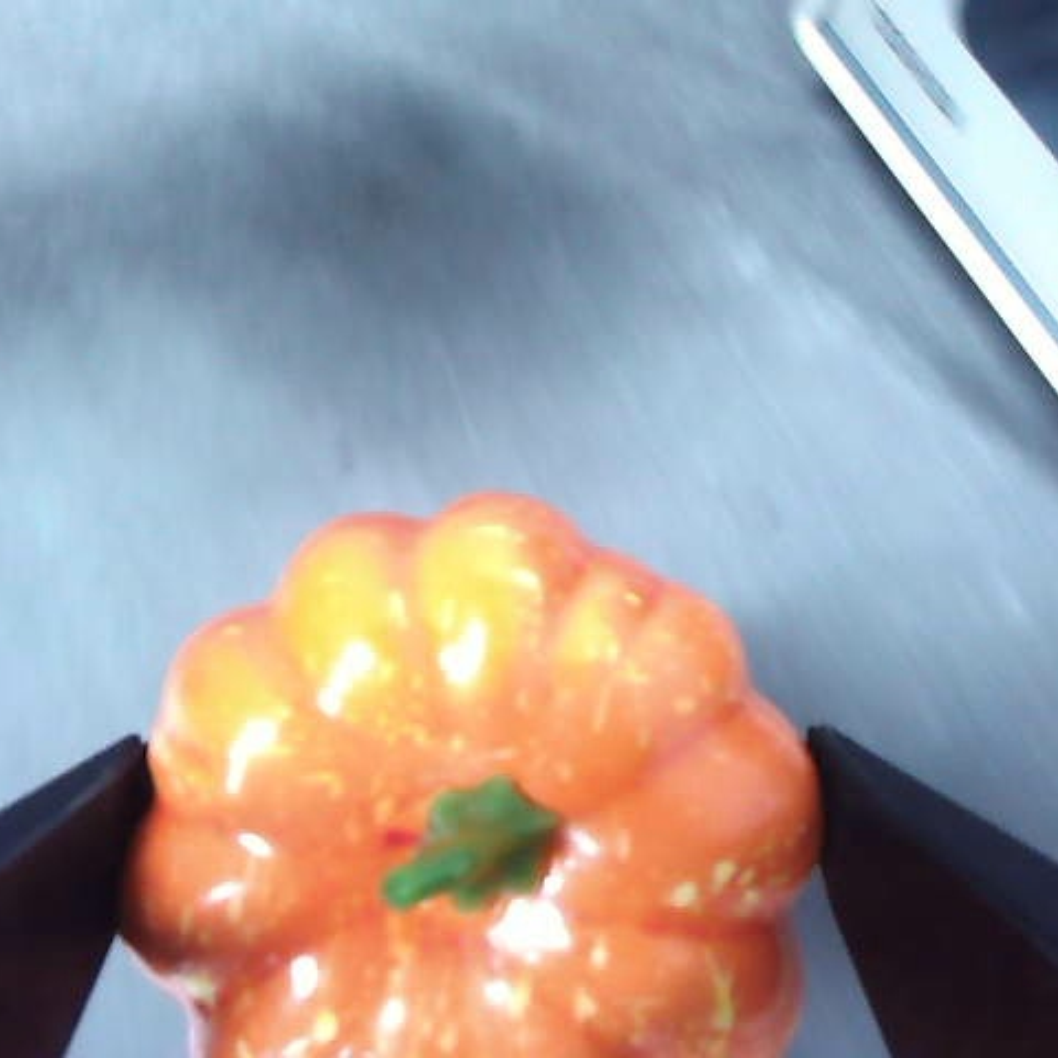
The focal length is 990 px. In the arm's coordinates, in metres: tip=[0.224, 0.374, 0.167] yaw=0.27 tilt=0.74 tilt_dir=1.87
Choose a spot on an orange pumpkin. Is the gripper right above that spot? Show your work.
Orange pumpkin: at (486, 803)
Spot straight below the gripper: (484, 764)
Offset right in the picture ≈ 0.001 m
Offset up in the picture ≈ -0.008 m
Picture right, in the arm's axes = (cos(yaw), sin(yaw)) = (cos(0.27), sin(0.27)) = (0.964, 0.267)
Picture up, in the arm's axes = (-sin(yaw), cos(yaw)) = (-0.267, 0.964)
Move = offset right × picture right + offset up × picture up = 0.001 × (0.964, 0.267) + (-0.008) × (-0.267, 0.964) = (0.003, -0.007) m
Target = tip + move = (0.224, 0.374) + (0.003, -0.007) = (0.227, 0.367) m
Length of the move = √(0.003² + (-0.007)²) = 0.008 m
Lined up (within 0.02 m)? 0.008 < 0.02, so yes
